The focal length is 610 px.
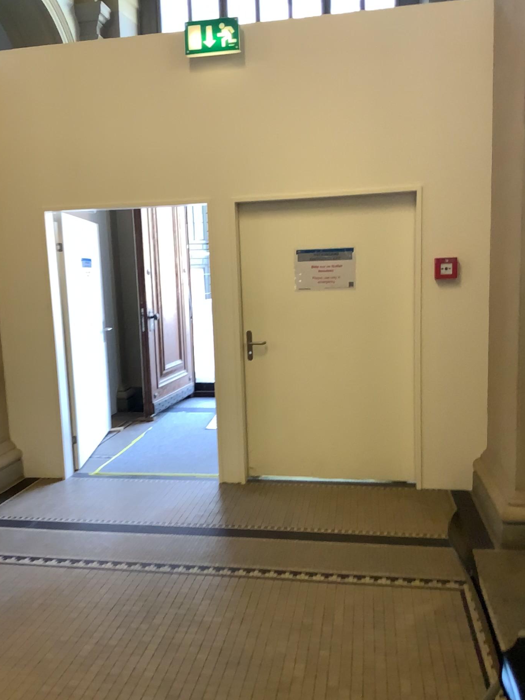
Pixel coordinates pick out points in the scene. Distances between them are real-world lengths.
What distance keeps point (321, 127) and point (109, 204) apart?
1.56 meters

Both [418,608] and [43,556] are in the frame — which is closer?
[418,608]

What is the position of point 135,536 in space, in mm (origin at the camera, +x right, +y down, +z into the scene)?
(-731, 1071, 3485)

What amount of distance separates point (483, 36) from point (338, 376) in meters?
2.34

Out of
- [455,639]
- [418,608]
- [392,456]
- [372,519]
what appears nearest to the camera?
[455,639]

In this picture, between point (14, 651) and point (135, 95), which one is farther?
point (135, 95)

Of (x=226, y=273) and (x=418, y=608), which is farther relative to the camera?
(x=226, y=273)

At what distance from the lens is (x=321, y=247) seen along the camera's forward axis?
165 inches

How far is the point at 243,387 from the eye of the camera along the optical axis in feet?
14.4

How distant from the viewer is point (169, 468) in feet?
15.7

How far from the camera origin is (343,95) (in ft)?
12.8

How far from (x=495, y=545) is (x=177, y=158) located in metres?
3.11

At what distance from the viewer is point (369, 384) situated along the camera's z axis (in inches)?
168

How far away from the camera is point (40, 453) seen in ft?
15.2

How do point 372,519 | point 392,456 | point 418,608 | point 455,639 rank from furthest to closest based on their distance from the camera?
point 392,456 > point 372,519 > point 418,608 > point 455,639

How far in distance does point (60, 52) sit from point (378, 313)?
2868mm

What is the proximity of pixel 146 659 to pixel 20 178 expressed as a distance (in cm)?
341

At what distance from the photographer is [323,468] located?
173 inches

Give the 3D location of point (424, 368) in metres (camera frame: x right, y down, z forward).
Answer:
(1.08, 0.12, 4.07)

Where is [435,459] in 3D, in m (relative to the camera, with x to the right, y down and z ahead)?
(1.18, 0.74, 4.15)

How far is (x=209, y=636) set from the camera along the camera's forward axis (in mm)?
2568

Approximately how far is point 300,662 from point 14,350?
321cm

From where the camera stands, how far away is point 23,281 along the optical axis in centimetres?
447
